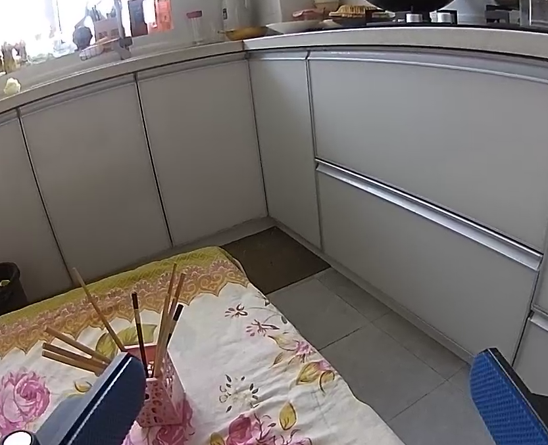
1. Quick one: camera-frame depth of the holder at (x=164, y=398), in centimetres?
Approximately 49.6 cm.
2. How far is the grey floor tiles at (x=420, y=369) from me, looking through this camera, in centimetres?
Approximately 92.7 cm.
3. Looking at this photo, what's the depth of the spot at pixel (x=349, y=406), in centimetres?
Approximately 50.9 cm.
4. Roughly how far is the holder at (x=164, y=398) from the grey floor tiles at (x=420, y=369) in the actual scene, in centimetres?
Approximately 68.7 cm.
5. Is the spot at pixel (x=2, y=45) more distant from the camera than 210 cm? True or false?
False.
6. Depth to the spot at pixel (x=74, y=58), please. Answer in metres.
Approximately 1.509 m.
